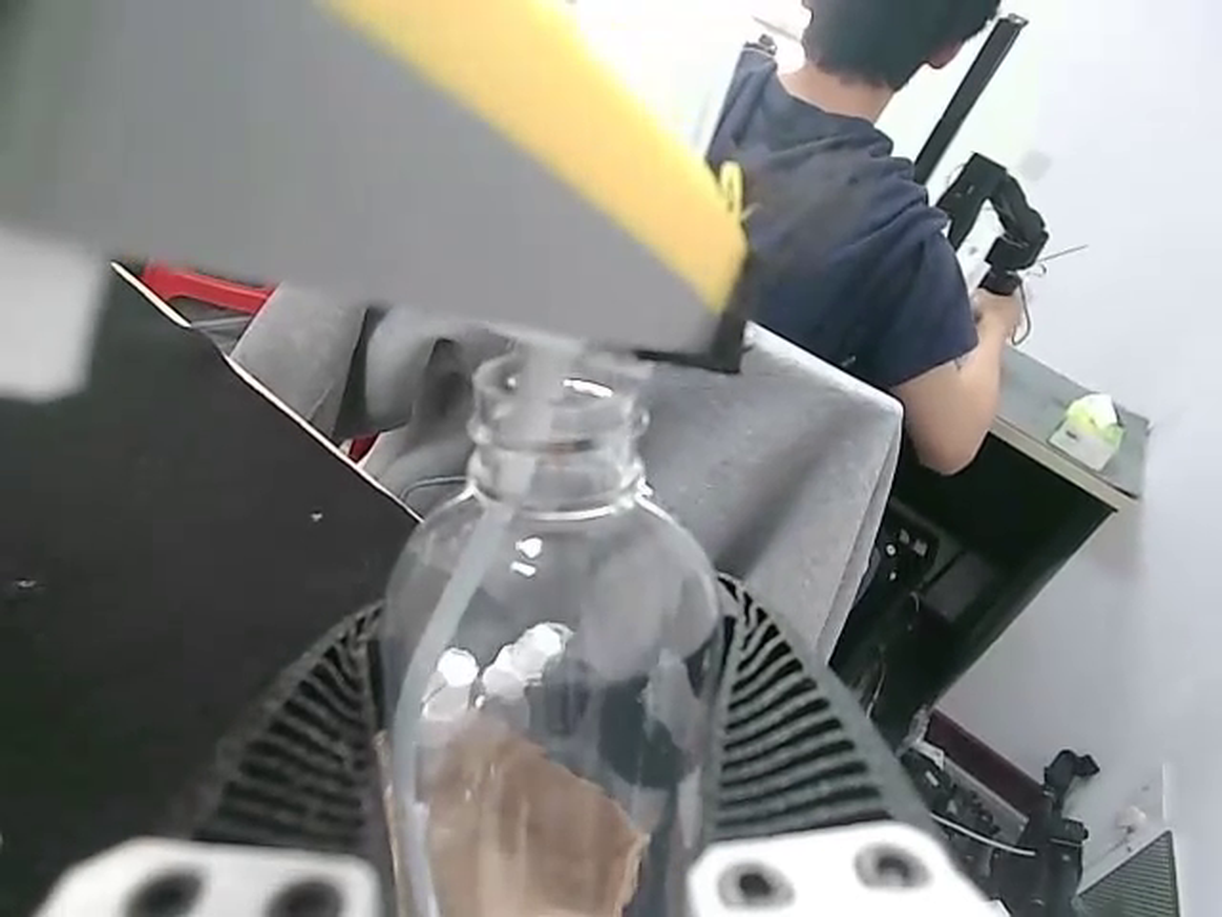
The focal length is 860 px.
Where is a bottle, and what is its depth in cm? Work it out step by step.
Position in the image: (548, 711)
Opposite edges: (382, 635), (722, 635)
Size in the image = 722 - 382 = 340 px
True size: about 4.4 cm
Depth = focal length * true size / size in the image = 860 * 4.4 / 340 = 11.1 cm
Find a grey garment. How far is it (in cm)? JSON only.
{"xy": [770, 459], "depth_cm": 67.8}
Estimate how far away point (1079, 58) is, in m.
1.951
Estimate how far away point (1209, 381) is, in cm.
175.6
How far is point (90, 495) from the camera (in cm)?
51.0
